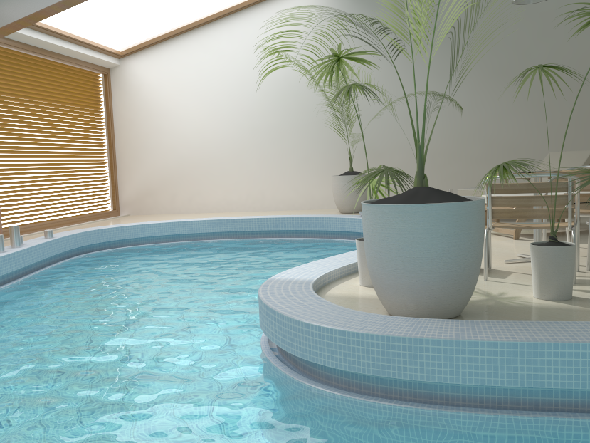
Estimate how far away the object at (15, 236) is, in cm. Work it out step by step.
Edge pixels: (15, 225), (17, 247)
True size ≈ 26.0 cm
Size in the image = √((17 − 15)² + (247 − 225)²) = 22 px
Focal length ≈ 630 px
Distance = focal length × true size / size in the image = 630 × 26.0 / 22 = 744.5 cm
